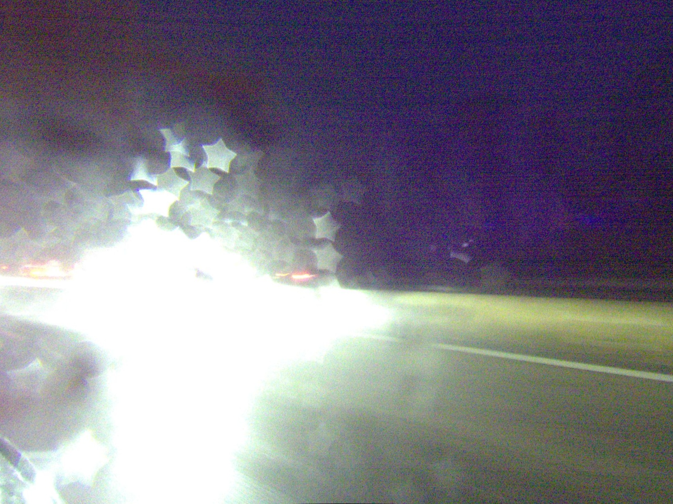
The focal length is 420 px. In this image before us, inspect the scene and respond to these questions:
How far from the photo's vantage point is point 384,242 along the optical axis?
6639cm

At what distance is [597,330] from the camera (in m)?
6.06

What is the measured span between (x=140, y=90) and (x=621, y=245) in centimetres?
4932

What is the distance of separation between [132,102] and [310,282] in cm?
1302

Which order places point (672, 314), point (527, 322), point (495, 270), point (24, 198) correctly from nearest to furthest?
point (24, 198)
point (672, 314)
point (527, 322)
point (495, 270)

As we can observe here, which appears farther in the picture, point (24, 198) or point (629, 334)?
point (629, 334)

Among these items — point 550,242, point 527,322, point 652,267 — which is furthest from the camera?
point 550,242

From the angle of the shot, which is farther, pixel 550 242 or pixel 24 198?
pixel 550 242

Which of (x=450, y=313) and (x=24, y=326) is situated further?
(x=24, y=326)

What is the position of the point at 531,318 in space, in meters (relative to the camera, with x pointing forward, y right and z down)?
(6.72, 3.17, 1.05)

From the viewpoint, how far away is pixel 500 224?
59.0 meters

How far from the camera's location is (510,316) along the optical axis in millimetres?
6929

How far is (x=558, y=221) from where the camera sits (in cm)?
3650

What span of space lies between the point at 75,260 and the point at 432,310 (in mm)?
9163

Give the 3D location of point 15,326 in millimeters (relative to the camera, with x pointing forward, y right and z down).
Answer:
(11261, -8386, 1906)

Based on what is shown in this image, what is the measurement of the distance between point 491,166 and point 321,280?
174 feet

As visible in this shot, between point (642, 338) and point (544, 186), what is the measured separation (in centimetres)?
6370

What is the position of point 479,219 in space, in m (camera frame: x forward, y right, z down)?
(56.79, 19.68, -4.40)

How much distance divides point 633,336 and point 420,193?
57.4 meters

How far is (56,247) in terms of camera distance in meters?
11.7

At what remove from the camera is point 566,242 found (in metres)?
36.6

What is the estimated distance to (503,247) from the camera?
58460mm

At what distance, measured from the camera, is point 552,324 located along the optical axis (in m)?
6.48
